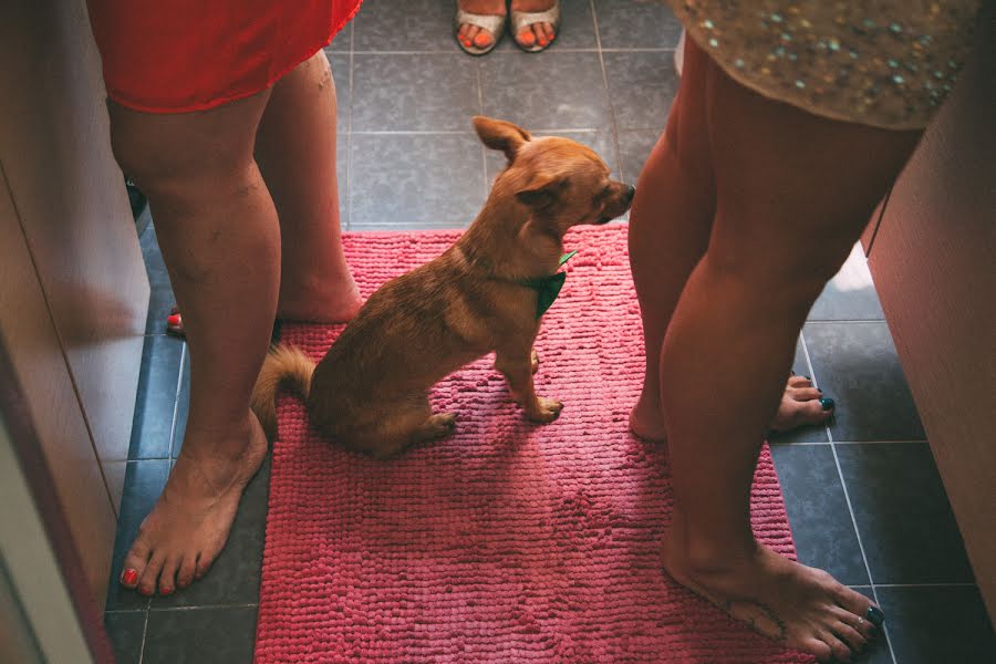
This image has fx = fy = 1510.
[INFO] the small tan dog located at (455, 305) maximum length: 42 centimeters
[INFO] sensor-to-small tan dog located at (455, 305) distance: 147 centimeters
